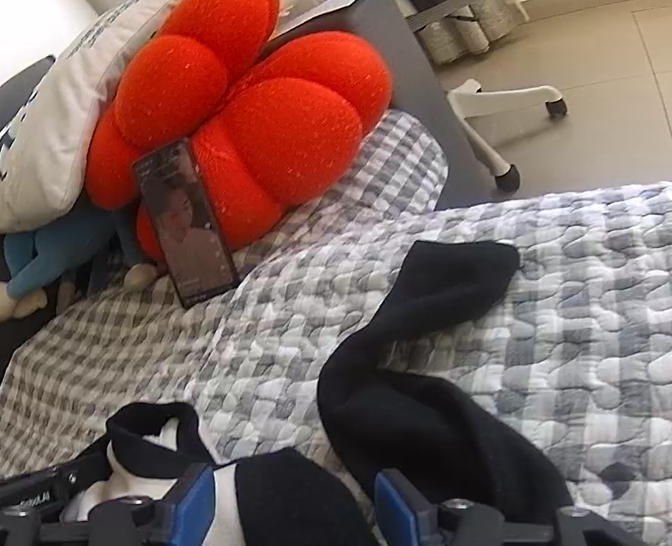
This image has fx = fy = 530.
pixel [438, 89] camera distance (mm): 846
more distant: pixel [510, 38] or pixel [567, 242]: pixel [510, 38]
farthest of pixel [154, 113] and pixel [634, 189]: pixel [154, 113]
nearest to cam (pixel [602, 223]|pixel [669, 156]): pixel [602, 223]
